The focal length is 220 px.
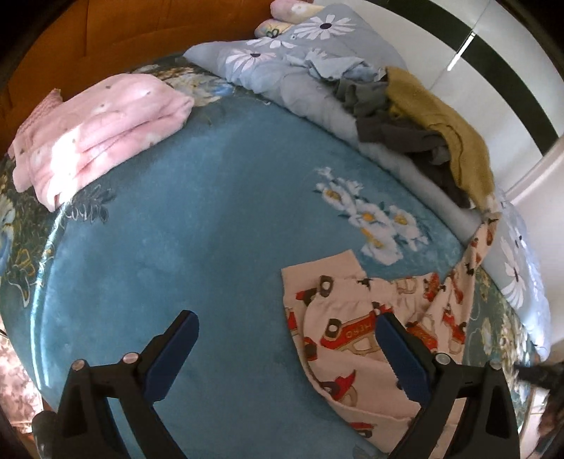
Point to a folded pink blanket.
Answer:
[98, 134]

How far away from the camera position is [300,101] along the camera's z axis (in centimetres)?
38.3

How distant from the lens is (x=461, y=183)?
33.3 cm

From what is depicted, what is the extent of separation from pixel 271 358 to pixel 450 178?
0.457m

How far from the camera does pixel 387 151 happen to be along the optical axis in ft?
1.211

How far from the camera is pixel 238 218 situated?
23.9 cm

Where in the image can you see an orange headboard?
(105,35)

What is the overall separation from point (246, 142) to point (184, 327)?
29.5 cm

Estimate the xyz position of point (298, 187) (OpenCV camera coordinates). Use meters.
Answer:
(0.018, -0.072, 0.290)

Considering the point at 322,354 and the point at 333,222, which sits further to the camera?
the point at 333,222

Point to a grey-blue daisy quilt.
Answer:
(282, 59)

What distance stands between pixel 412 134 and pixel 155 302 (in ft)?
1.544

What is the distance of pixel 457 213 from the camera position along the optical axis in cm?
36.8

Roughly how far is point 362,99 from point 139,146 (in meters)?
0.415

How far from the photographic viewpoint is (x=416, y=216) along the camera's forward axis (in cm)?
35.5

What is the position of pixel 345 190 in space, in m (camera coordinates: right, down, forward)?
(0.092, -0.076, 0.318)

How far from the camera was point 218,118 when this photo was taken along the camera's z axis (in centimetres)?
32.6

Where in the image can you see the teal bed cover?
(194, 230)

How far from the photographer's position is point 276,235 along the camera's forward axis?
243mm

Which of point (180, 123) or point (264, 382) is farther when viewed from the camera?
point (180, 123)

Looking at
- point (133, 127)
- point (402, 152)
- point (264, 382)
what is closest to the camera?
point (264, 382)
